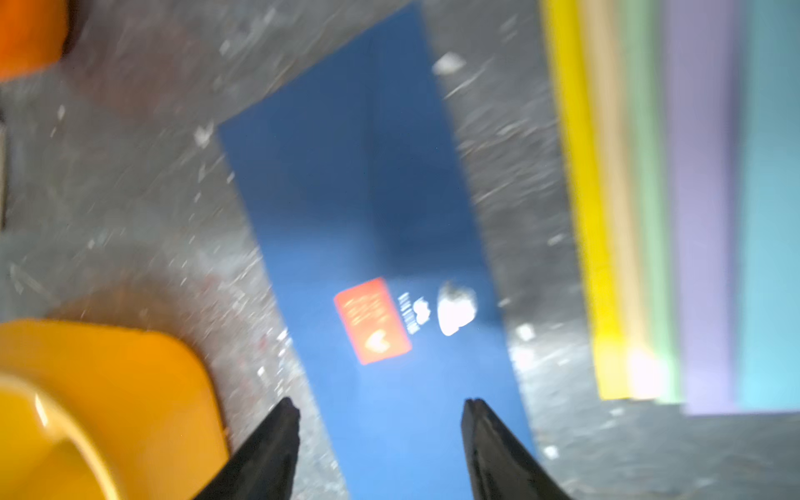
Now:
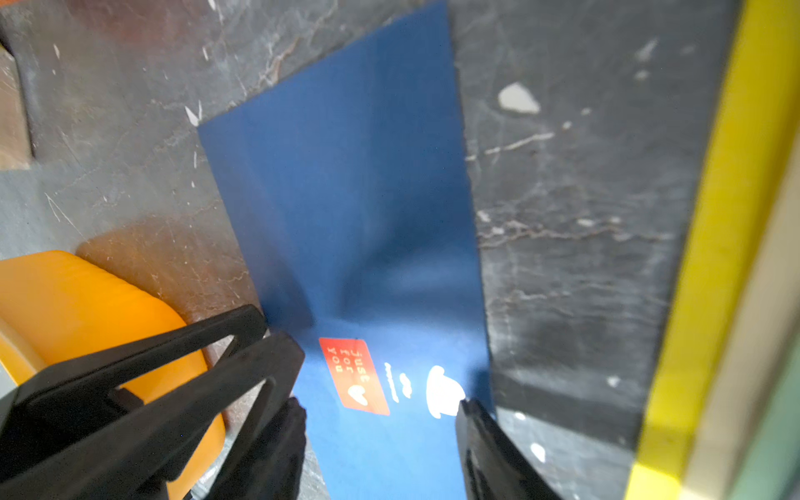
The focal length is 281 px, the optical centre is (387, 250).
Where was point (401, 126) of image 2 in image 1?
[377, 98]
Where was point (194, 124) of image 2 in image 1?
[202, 142]
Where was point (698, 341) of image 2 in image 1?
[591, 184]
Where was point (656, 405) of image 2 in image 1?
[585, 244]
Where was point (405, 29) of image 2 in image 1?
[372, 37]
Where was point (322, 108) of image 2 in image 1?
[317, 100]
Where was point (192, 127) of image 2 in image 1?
[200, 145]
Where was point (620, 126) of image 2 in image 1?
[508, 65]
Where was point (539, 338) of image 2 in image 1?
[501, 225]
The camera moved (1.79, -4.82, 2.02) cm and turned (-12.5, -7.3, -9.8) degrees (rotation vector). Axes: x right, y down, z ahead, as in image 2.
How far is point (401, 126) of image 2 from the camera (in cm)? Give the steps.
Same point in image 1: (377, 98)
Lens distortion: small, but non-square pixels can throw off triangulation
Depth by eye ≈ 8.0 cm
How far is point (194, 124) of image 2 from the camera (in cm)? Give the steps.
Same point in image 1: (202, 142)
Lens distortion: small, but non-square pixels can throw off triangulation
Depth by eye ≈ 12.0 cm
